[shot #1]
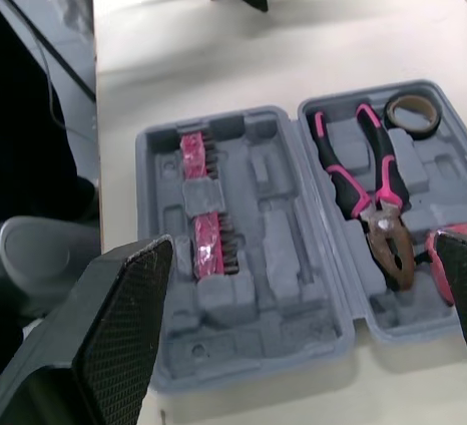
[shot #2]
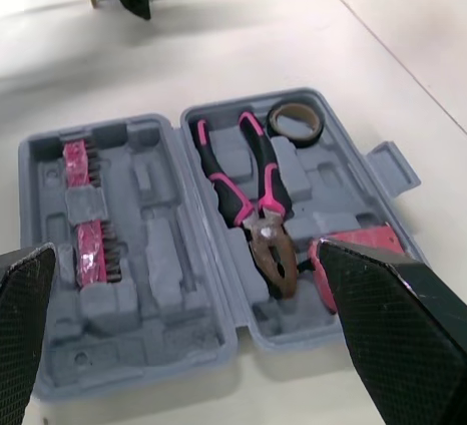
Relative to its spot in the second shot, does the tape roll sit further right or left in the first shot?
Right.

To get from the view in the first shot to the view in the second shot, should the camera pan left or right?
Right.

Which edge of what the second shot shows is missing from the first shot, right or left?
Right.

